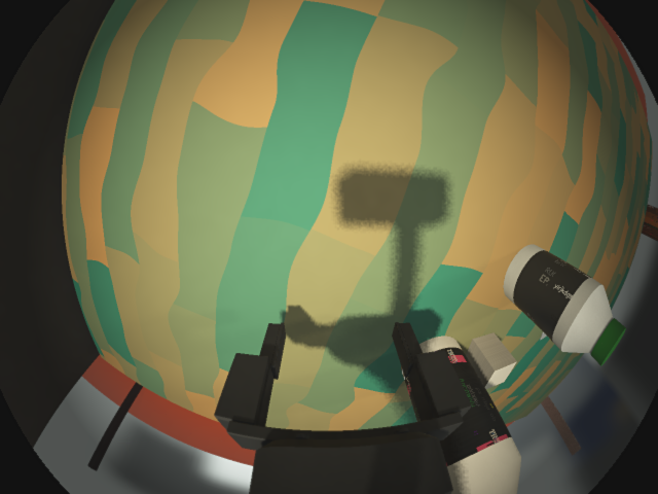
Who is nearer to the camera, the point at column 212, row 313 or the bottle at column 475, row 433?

The bottle at column 475, row 433

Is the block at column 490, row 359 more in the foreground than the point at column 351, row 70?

No

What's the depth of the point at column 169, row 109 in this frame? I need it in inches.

Roughly 4.1in

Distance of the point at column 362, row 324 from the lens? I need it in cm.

Roughly 16.1cm

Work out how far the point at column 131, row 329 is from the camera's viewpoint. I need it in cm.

Roughly 17.1cm

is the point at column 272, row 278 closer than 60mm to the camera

No

